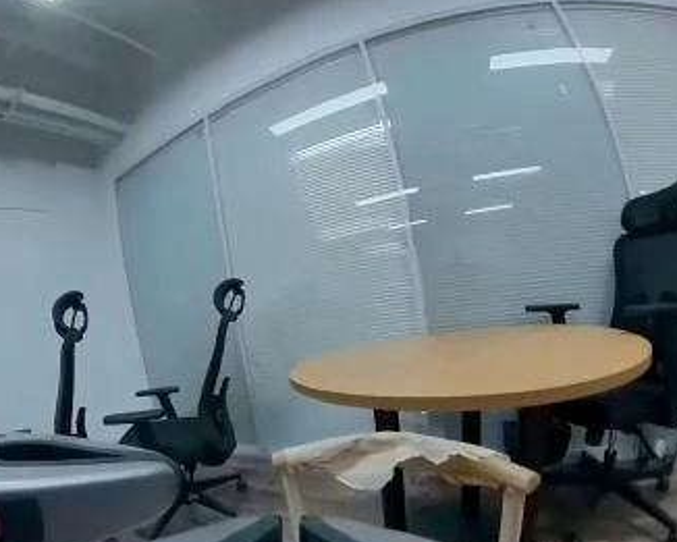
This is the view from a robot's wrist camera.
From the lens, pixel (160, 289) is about 84.9 in away.
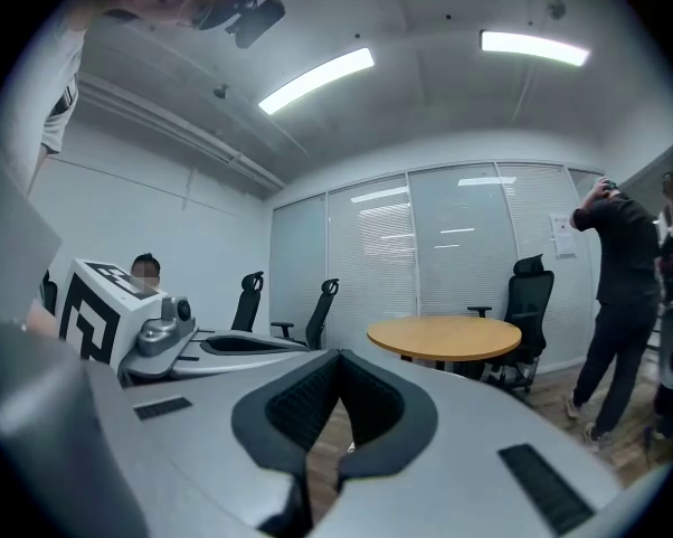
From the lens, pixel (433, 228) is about 63.0 in away.
